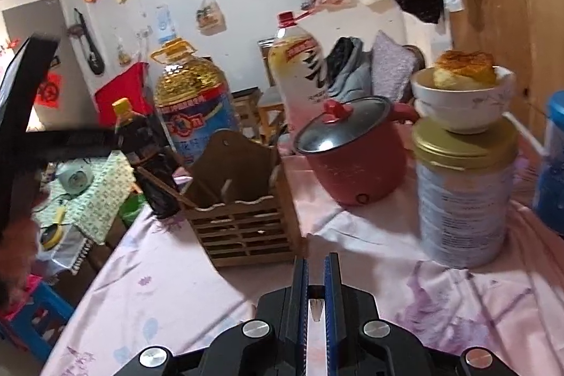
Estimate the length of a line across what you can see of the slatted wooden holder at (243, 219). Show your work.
True size: about 20.0 cm
Edge pixels: (218, 130), (255, 264)
Apparent size = sqrt((255 - 218)^2 + (264 - 130)^2) = 139 px
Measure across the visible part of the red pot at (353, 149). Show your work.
True size: about 18.6 cm
Edge pixels: (297, 135), (406, 161)
Apparent size = sqrt((406 - 297)^2 + (161 - 135)^2) = 112 px
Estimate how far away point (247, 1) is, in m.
2.270
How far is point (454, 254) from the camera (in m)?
0.385
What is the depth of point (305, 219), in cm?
55.0
